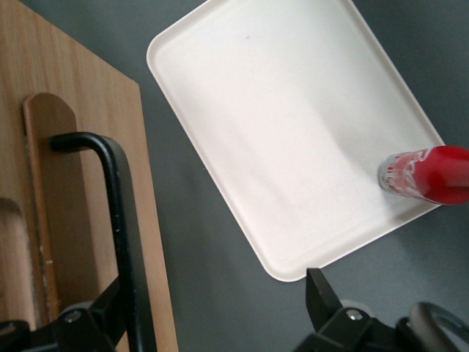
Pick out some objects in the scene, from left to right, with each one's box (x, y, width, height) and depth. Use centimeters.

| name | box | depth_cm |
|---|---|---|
| wooden cabinet door | [0, 0, 177, 351] | 14.8 |
| white tray | [147, 0, 296, 282] | 37.7 |
| red bottle | [378, 146, 91, 59] | 23.0 |

